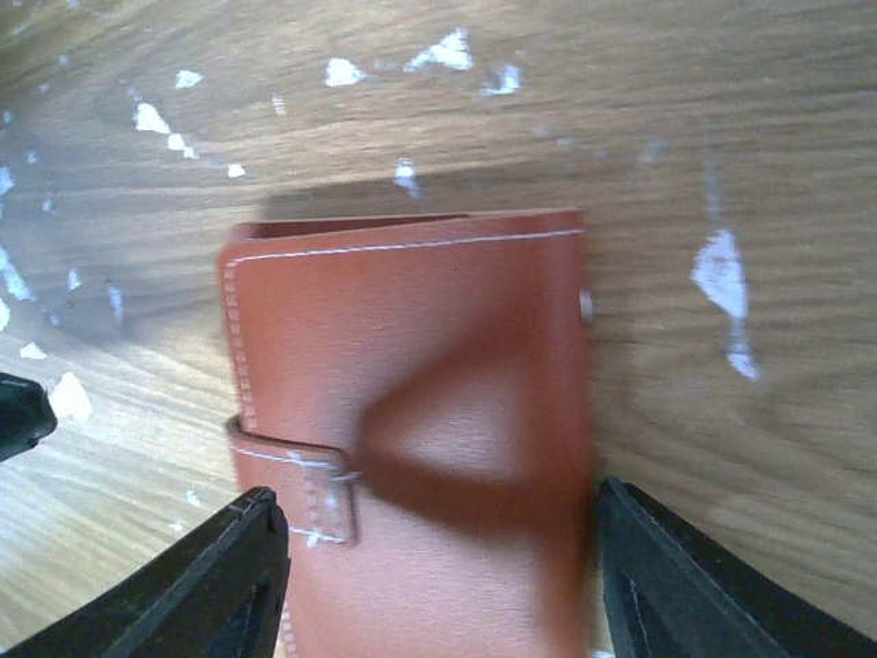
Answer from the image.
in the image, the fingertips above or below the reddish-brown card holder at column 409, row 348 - Below
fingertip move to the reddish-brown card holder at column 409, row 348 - Left 1 centimetre, then up 3 centimetres, then forward 1 centimetre
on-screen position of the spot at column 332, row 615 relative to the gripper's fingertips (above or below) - Below
